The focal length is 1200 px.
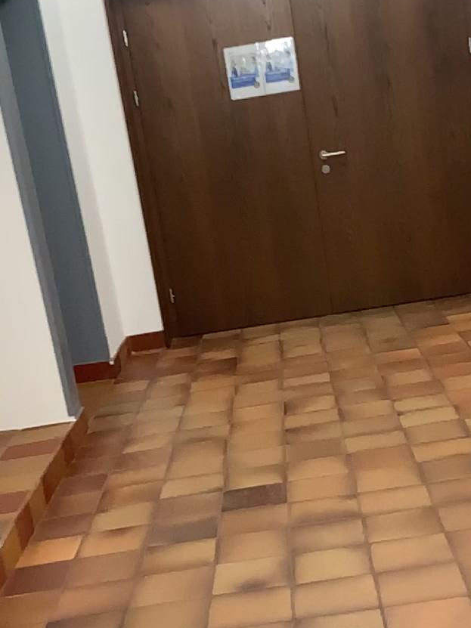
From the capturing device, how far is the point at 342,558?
364 cm

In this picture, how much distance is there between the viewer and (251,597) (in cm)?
347

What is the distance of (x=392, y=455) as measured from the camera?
179 inches

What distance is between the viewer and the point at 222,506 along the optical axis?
169 inches
